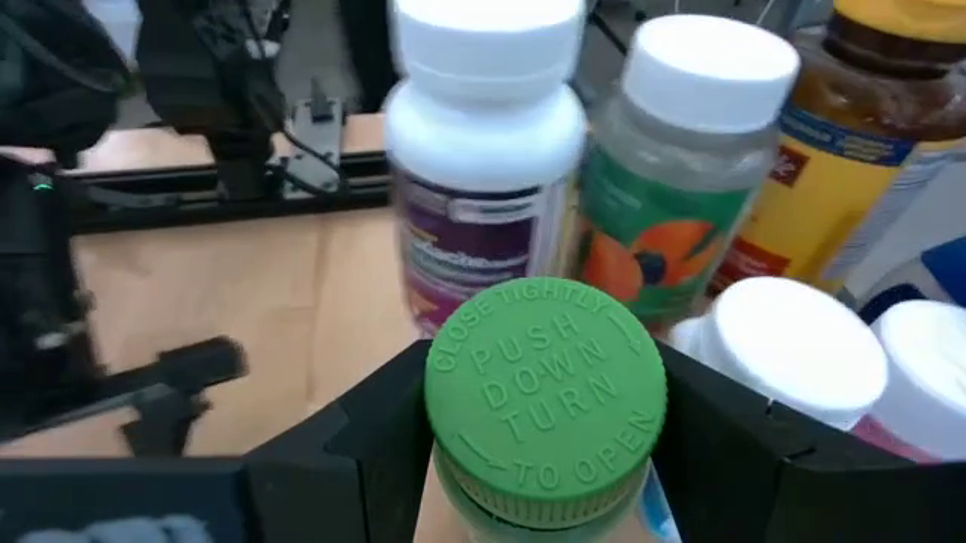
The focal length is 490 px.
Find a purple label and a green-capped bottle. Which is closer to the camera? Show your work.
Purple label: at (471, 242), depth ≈ 15.1 cm
Green-capped bottle: at (545, 400), depth ≈ 8.0 cm
Compare the depths: 8.0 < 15.1
Closer: green-capped bottle
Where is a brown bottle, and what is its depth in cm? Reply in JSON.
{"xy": [885, 136], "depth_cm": 15.4}
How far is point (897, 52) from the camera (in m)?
0.149
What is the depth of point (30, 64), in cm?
22.0
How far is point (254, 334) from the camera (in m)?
0.383
